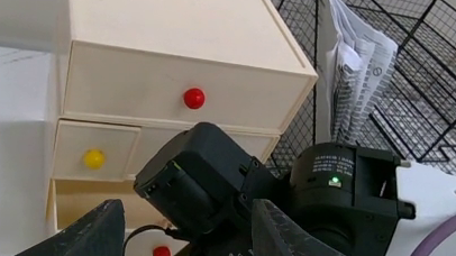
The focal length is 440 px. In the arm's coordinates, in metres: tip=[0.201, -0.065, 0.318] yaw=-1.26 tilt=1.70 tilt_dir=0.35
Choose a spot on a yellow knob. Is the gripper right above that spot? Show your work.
Yellow knob: pixel (94, 158)
Where the gripper would land: below the picture
Gap right in the picture ≈ -0.035 m
Gap up in the picture ≈ 0.204 m
Picture right, in the arm's axes = (cos(yaw), sin(yaw)) = (cos(-1.26), sin(-1.26)) = (0.306, -0.952)
Picture up, in the arm's axes = (-sin(yaw), cos(yaw)) = (0.952, 0.306)
Move = gap right · picture right + gap up · picture up = -0.035 · (0.306, -0.952) + 0.204 · (0.952, 0.306) = (0.183, 0.096) m
Target = tip + move = (0.201, -0.065) + (0.183, 0.096) = (0.384, 0.031) m
Length of the move = √(0.183² + 0.096²) = 0.207 m
Lined up (within 0.02 m)? 0.207 ≥ 0.02, so no
